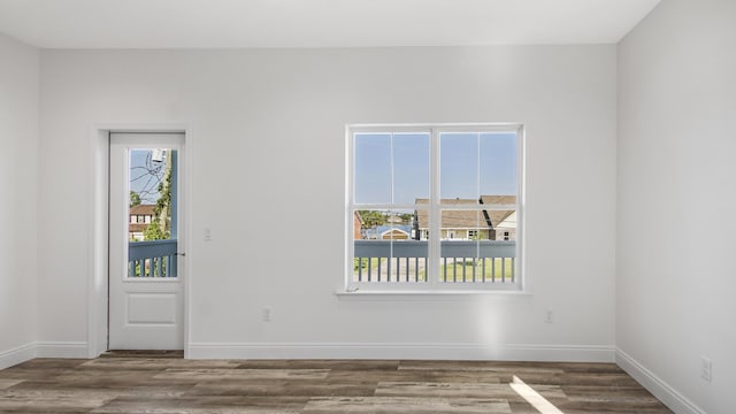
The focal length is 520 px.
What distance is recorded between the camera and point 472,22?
3.93 m

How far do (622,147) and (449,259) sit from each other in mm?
1711

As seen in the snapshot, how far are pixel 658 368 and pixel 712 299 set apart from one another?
0.89 metres

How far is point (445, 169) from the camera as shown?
472cm

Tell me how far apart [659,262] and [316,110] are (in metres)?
2.89

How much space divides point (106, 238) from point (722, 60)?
482cm

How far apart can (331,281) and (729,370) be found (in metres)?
2.85

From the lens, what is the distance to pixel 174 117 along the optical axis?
4582 mm

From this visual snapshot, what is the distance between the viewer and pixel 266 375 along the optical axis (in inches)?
161

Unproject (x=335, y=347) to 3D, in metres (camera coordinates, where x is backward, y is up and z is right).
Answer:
(-4.51, -1.21, -0.28)

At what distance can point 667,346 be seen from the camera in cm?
348

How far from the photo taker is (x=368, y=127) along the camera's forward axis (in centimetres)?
464

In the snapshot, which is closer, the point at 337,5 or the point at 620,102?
the point at 337,5

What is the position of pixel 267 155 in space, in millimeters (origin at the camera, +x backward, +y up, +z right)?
(-4562, 446, -877)

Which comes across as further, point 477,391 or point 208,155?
point 208,155

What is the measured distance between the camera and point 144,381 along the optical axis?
3943 mm

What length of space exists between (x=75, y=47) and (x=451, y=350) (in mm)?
4187

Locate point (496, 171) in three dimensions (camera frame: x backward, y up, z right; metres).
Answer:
(-4.66, 0.31, 1.14)

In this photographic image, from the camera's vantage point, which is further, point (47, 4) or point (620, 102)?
point (620, 102)

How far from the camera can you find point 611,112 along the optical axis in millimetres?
4402

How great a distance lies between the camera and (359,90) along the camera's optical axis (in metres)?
4.54
